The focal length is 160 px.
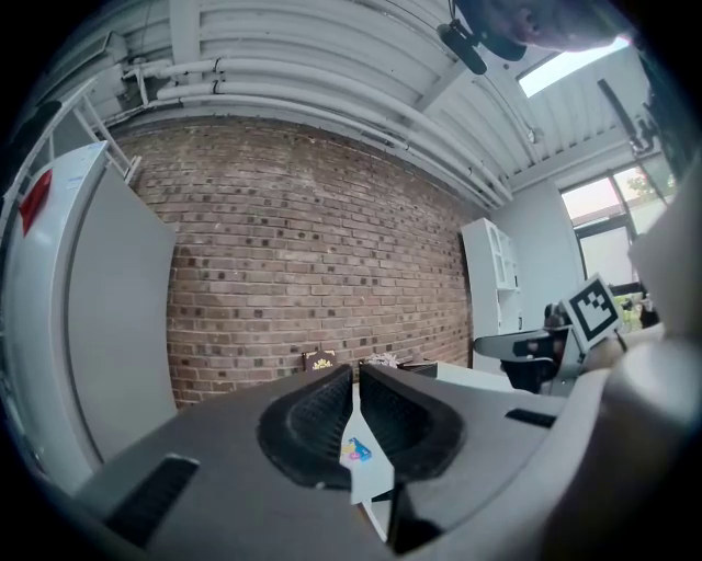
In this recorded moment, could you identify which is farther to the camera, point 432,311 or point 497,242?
point 497,242

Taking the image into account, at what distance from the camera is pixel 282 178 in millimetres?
859

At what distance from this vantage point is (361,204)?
1.060 metres

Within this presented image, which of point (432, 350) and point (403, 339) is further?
point (432, 350)

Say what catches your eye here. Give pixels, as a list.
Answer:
- packet (357, 449)

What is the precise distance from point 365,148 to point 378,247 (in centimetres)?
92.9

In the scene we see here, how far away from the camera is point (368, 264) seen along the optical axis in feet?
3.292

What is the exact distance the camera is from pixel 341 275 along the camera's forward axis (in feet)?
3.020

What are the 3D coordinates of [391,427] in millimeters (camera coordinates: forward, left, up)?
(68, -20, -78)

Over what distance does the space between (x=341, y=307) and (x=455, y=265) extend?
1.189 meters

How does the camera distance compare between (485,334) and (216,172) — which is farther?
(485,334)

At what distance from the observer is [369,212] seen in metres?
1.077

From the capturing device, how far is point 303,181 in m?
0.912

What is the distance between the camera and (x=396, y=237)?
3.746ft

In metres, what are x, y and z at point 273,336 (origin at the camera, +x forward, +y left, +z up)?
(0.724, 0.380, -0.275)

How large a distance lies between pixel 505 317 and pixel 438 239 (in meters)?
1.236

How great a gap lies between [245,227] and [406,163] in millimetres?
1536

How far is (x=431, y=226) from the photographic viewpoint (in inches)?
52.94
